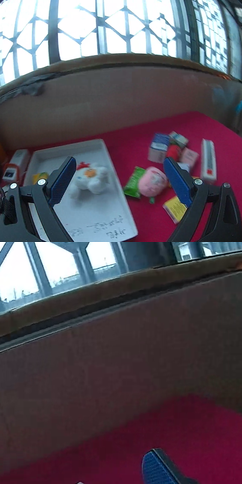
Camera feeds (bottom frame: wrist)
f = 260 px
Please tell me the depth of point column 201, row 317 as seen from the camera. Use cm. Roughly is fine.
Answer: 67 cm
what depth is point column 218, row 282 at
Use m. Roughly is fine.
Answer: 0.69 m
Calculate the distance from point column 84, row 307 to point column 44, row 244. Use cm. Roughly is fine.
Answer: 27 cm
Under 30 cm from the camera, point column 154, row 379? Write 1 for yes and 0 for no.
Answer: 0
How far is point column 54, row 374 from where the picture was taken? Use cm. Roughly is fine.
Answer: 50 cm
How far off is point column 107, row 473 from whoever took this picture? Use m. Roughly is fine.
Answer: 0.45 m
